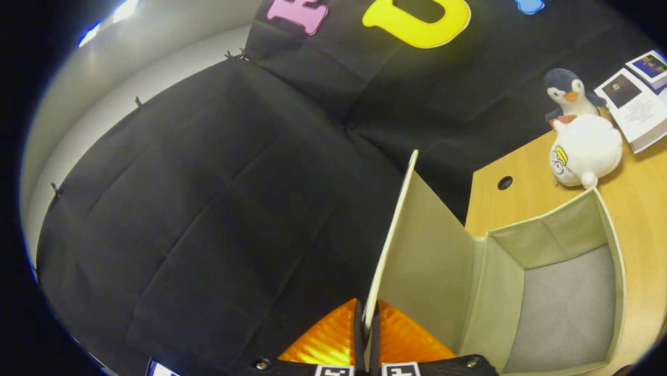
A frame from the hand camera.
the spot at pixel 329,189 distance from lens	34 in
point-to-point distance the spot at pixel 297,330–the spot at pixel 404,322	27 in
range to the spot at pixel 297,330	24 in
straight-line distance the spot at pixel 199,294 to the spot at pixel 184,230	9 in
Euclidean distance the spot at pixel 329,189 to the spot at pixel 463,170	22 in
lens-to-spot at pixel 463,170 distance	35 in
farther from lens, the spot at pixel 184,230 or the spot at pixel 404,322	the spot at pixel 184,230
nearer of the spot at pixel 435,164 and the spot at pixel 199,294	the spot at pixel 199,294
